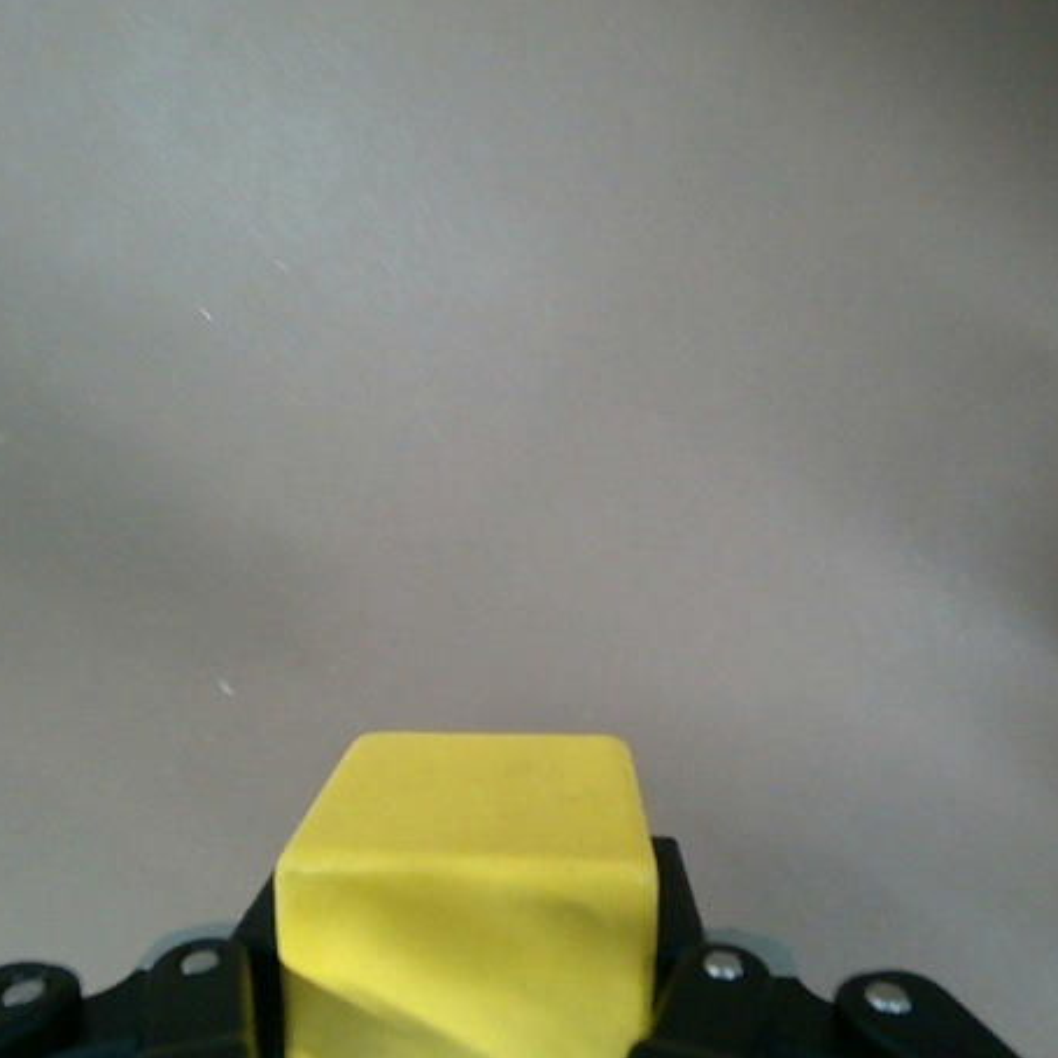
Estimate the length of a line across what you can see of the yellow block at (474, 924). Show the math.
True size ≈ 4.8 cm
Edge pixels: (278, 924), (653, 924)
Size in pixels = 653 - 278 = 375 px
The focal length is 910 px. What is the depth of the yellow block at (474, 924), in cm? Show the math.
Distance = focal length * true size / size in pixels = 910 * 4.8 / 375 = 11.6 cm
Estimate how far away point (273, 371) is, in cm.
34.5
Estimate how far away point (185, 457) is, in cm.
34.9
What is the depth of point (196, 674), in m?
0.36
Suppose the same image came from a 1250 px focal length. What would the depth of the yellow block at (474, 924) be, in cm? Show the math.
Distance = focal length * true size / size in pixels = 1250 * 4.8 / 375 = 16.0 cm
